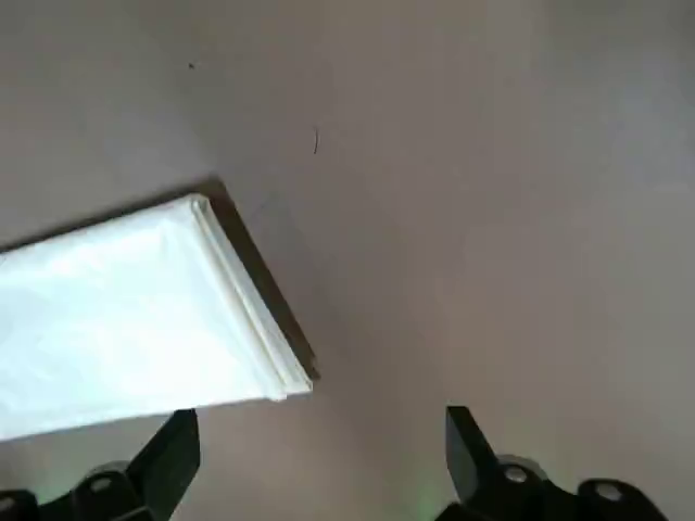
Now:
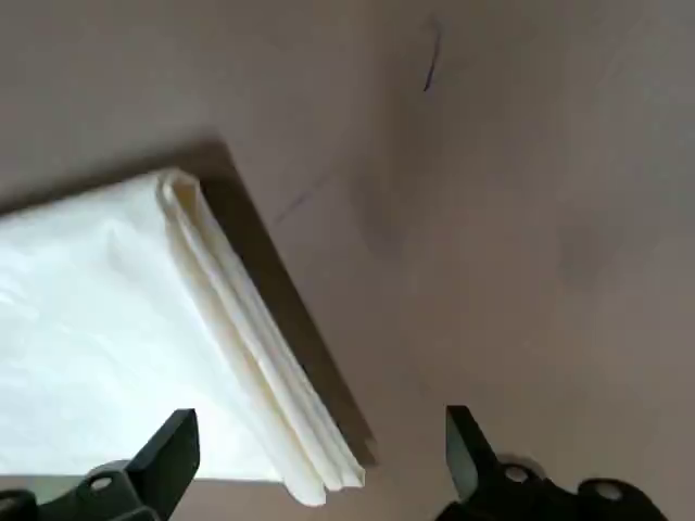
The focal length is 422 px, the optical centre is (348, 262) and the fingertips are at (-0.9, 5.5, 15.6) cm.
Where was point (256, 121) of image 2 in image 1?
[236, 166]
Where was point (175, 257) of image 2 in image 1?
[202, 247]
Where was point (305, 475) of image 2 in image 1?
[276, 382]
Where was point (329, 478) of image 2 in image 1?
[290, 384]
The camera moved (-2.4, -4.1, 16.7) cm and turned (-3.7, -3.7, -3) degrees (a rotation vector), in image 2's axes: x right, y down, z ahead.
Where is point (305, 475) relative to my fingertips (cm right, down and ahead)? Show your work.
In image 1: (276, 382)
Lens distortion: small
With the camera's turn undone = (276, 382) rotated by (3.7, 3.7, 3) degrees = (299, 349)
Shift in y = 349 - 475 = -126 px
Pixels from centre = 349 - 262 = 87 px
Depth = (focal length * move down - pixels from centre * move ahead) / shift = (422 * (-4.1) - 87 * 16.7) / (-126) = (-1730.2 - 1452.9) / (-126) = -3183.1 / (-126) = 25.3 cm
Right of the camera: about -2.6 cm
Down from the camera: about 13.0 cm
Offset = (right, down, depth) - fingertips = (-2.6, 13.0, 25.3) - (-0.9, 5.5, 15.6) = (-1.7, 7.5, 9.7) cm
Between the fingers? no
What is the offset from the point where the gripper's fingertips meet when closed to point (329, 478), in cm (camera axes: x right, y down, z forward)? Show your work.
In image 1: (290, 384)
Lens distortion: small
With the camera's turn undone = (290, 384) rotated by (3.7, 3.7, 3) degrees = (313, 352)
Shift in y = 352 - 478 = -126 px
Pixels from centre = 352 - 262 = 90 px
Depth = (focal length * move down - pixels from centre * move ahead) / shift = (422 * (-4.1) - 90 * 16.7) / (-126) = (-1730.2 - 1503) / (-126) = -3233.2 / (-126) = 25.7 cm
Right of the camera = (x - centre x) * depth / focal length = (329 - 348) * 25.7 / 422 = -1.2 cm
Down from the camera = (y - centre y) * depth / focal length = (478 - 262) * 25.7 / 422 = 13.2 cm
Offset = (right, down, depth) - fingertips = (-1.2, 13.2, 25.7) - (-0.9, 5.5, 15.6) = (-0.3, 7.7, 10.1) cm
Between the fingers? no
